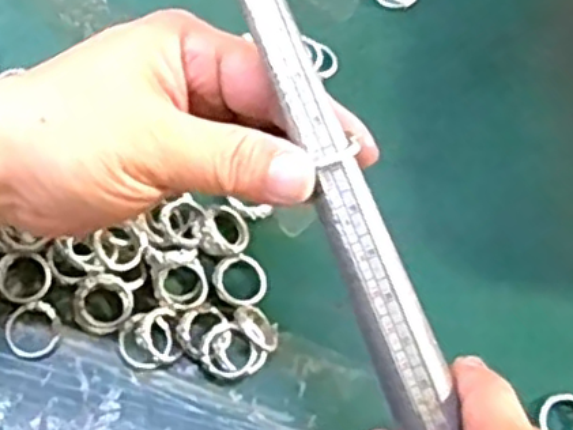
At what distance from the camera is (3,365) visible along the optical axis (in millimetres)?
311

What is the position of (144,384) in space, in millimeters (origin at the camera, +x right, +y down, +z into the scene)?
(-55, 66, 318)

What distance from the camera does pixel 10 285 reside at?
322 mm

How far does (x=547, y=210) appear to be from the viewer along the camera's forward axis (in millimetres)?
378

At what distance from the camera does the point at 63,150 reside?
23.6 centimetres

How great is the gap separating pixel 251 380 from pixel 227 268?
0.047 m

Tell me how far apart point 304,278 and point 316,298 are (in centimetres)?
1.0

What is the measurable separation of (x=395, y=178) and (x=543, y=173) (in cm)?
7.0

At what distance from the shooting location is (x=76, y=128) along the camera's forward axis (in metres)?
0.236

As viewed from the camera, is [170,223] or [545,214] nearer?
[170,223]

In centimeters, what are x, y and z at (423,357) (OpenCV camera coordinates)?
(4.2, 4.3, 25.7)

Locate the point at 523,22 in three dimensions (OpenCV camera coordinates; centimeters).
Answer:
(12.0, -9.8, 42.4)

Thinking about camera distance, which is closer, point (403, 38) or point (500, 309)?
point (500, 309)

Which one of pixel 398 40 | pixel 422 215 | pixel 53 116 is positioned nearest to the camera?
pixel 53 116

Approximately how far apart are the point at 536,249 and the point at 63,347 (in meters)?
0.206

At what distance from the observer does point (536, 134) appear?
39.6 cm

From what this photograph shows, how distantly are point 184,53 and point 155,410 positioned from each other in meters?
0.141

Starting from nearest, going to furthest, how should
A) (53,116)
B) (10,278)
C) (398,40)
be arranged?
1. (53,116)
2. (10,278)
3. (398,40)

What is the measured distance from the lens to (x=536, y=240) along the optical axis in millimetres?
370

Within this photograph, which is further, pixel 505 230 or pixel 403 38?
pixel 403 38

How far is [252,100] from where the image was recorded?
259 millimetres

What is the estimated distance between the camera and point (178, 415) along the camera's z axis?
315 mm

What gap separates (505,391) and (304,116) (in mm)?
102
